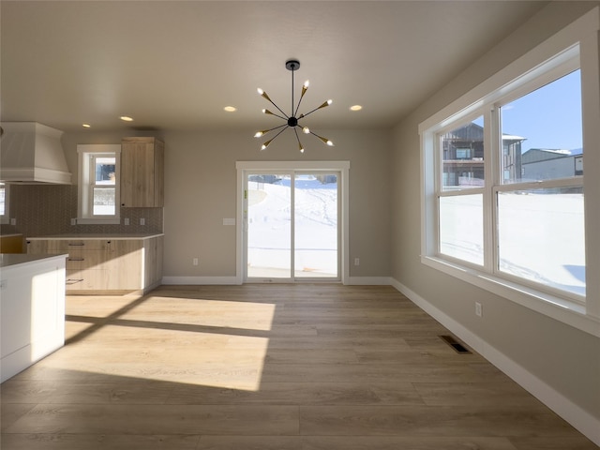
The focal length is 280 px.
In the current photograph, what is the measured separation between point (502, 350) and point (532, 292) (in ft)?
1.84

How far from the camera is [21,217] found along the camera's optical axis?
477 centimetres

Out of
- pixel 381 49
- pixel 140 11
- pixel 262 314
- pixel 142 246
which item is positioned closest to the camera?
pixel 140 11

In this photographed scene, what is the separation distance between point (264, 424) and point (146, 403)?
0.79 m

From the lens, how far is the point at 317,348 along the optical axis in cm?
256

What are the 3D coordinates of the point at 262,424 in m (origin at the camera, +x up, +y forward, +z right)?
(-1.15, 1.63, -0.21)

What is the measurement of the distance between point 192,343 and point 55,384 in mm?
970

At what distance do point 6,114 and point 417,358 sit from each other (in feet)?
19.7

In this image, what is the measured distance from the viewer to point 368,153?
4.89 m

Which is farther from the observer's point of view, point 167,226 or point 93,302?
point 167,226

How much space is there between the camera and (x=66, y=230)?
480 centimetres

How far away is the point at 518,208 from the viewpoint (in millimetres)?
2258

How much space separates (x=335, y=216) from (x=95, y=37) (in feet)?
12.6

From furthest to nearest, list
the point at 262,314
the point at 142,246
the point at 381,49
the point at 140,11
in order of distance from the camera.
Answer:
the point at 142,246 > the point at 262,314 > the point at 381,49 > the point at 140,11

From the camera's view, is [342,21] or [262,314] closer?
[342,21]

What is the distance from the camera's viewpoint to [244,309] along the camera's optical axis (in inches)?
141

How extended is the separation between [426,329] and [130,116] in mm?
4804

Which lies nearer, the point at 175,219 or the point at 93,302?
the point at 93,302

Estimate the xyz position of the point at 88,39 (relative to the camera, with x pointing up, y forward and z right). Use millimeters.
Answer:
(1526, 2334, -1743)

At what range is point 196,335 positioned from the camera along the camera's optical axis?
112 inches

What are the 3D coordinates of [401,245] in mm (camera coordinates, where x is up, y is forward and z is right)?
(-316, 4445, 1597)

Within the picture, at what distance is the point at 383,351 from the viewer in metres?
2.50

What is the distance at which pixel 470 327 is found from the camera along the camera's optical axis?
2.64 m
